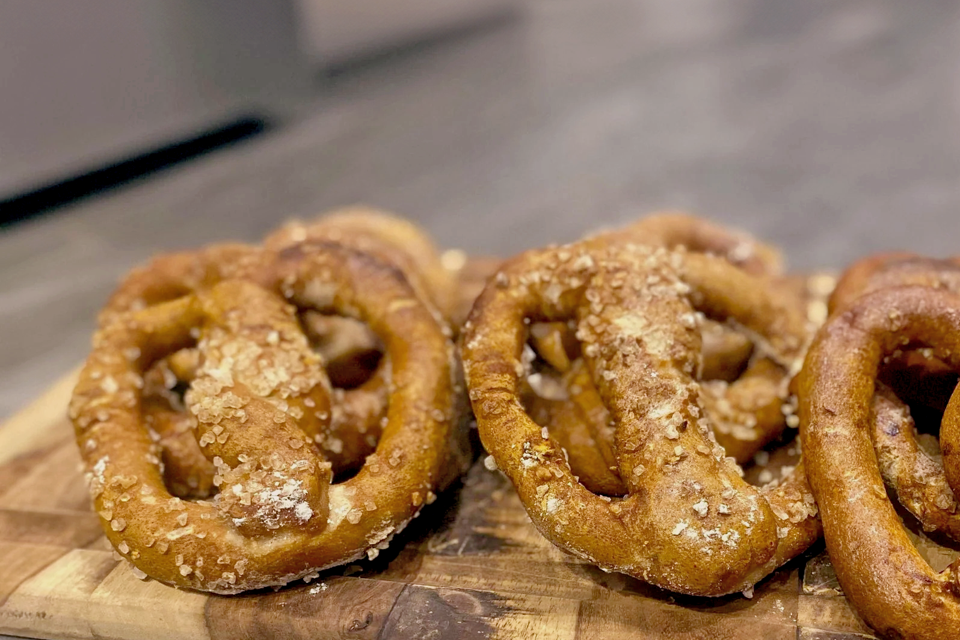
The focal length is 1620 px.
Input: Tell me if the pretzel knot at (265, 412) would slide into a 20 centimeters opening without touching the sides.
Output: yep
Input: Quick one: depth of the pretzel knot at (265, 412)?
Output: Close to 49.3 centimeters.
